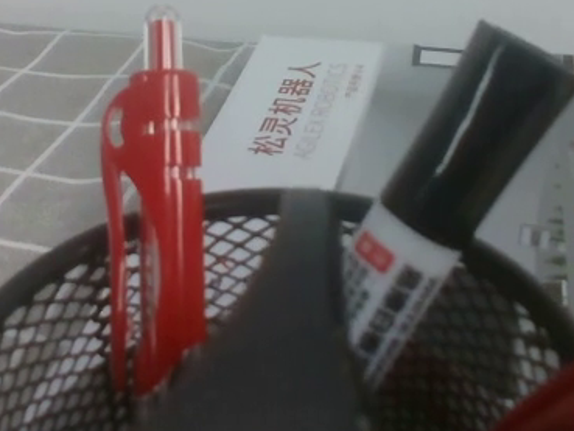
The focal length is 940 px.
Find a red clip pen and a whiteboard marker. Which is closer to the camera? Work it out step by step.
Red clip pen: at (156, 154), depth ~ 15.2 cm
Whiteboard marker: at (509, 89), depth ~ 13.1 cm
Comparison: 13.1 < 15.2
Closer to the camera: whiteboard marker
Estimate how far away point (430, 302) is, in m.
0.14
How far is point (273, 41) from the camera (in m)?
0.40
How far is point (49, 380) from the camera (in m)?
0.15
